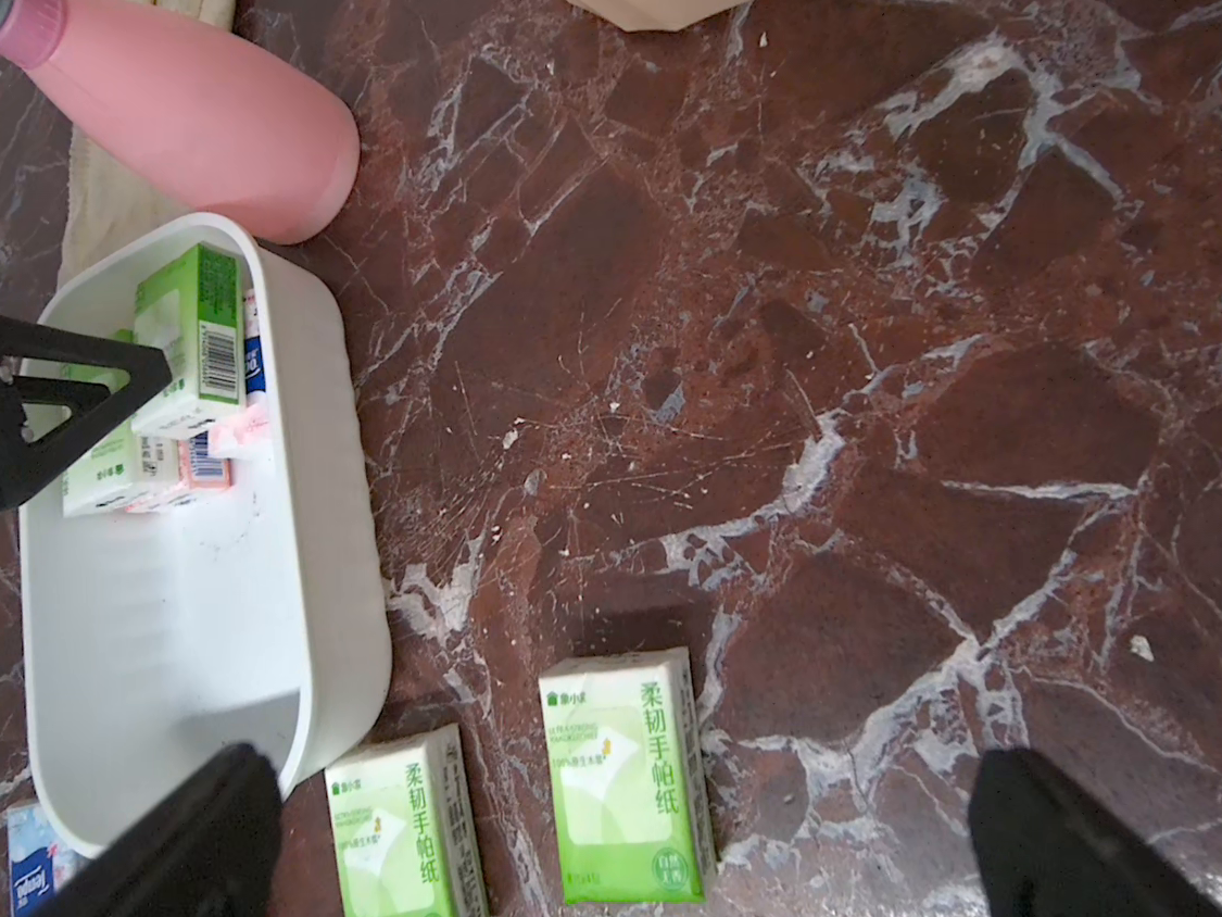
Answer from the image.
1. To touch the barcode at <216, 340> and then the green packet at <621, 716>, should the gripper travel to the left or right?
Right
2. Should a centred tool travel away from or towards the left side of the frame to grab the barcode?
Towards
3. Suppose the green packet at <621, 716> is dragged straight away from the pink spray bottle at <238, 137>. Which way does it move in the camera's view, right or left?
Right
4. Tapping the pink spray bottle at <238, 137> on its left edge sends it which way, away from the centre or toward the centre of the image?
Toward the centre
